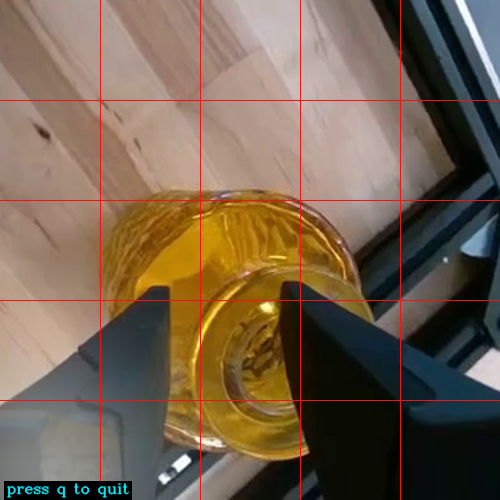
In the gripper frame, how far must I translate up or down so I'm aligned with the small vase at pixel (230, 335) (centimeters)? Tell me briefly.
About 0.6 centimetres down.
